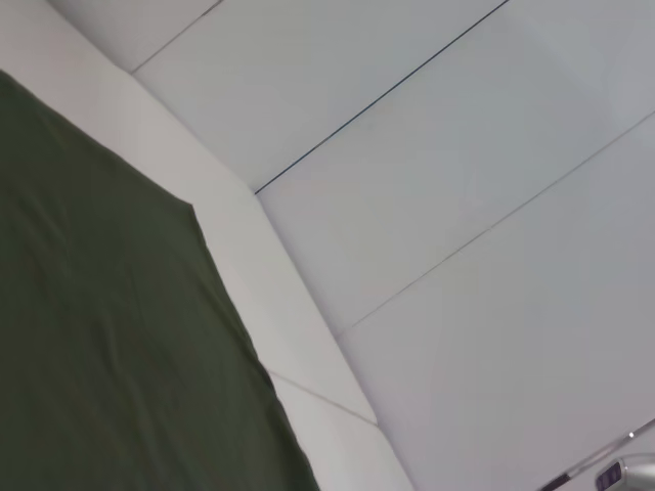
In terms of distance to the camera, which is greater: the spot at pixel (x=260, y=30) or the spot at pixel (x=119, y=318)?
The spot at pixel (x=260, y=30), by depth.
how far away is the shirt @ (x=93, y=338) from the spot at pixel (x=463, y=68)
Give it in centimeters.
Close to 101.2 cm.
depth from camera for the shirt @ (x=93, y=338)
Give it in centimeters.
Somewhere near 43.2 cm.
Estimate, in the real 3D scene, the distance from the spot at pixel (x=282, y=129) to the spot at pixel (x=564, y=471). Give it in centimeters.
Approximately 78.0 cm.
How much distance separates the camera from the spot at pixel (x=564, y=471)? Give it in centimeters.
Roughly 88.8 cm.
The spot at pixel (x=409, y=308) is how far from the spot at pixel (x=119, y=318)? Give it in centimeters.
It's about 69.5 cm.
